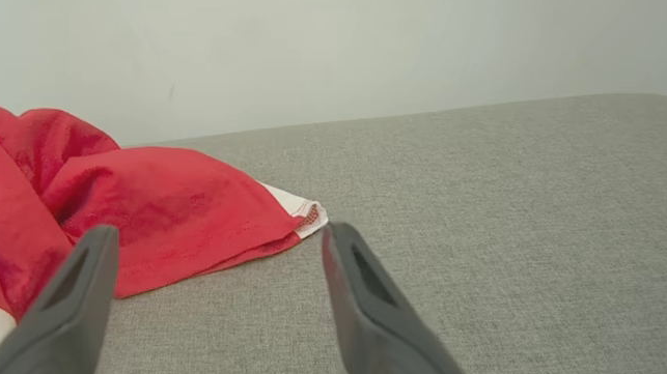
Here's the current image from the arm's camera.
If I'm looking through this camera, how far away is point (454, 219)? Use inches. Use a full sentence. Relative to the camera, point (454, 219) sits at a depth of 12.1 inches.
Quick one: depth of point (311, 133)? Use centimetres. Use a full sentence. In this image, the depth of point (311, 133) is roughly 44.2 centimetres.
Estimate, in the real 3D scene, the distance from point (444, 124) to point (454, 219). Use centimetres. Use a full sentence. The distance separating point (444, 124) and point (454, 219) is roughly 15.9 centimetres.
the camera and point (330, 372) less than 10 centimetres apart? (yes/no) No.
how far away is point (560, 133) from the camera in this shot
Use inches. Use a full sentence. Along the camera's viewing axis, point (560, 133) is 16.3 inches out.
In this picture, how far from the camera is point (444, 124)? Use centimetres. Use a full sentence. The range from the camera to point (444, 124) is 44.8 centimetres.
